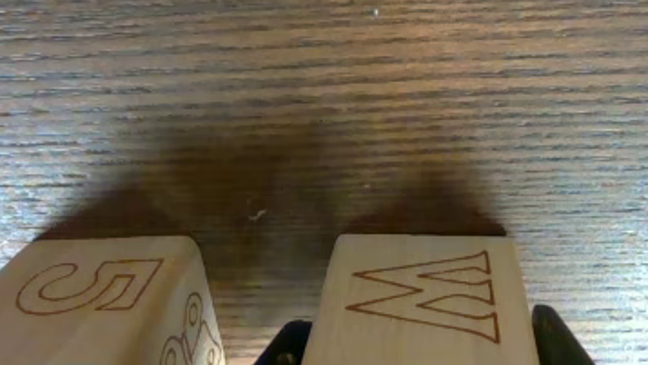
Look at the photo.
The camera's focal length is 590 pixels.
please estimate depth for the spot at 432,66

About 8.6 centimetres.

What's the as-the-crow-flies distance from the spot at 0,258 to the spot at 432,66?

About 8.3 centimetres.

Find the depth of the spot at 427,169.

About 9.4 centimetres.

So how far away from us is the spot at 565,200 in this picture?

About 9.3 centimetres.

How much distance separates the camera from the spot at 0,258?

About 11.3 centimetres.

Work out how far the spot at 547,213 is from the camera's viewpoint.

About 9.5 centimetres.

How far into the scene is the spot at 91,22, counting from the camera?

About 9.1 centimetres.

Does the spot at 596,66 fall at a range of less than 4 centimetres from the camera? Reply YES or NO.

NO.

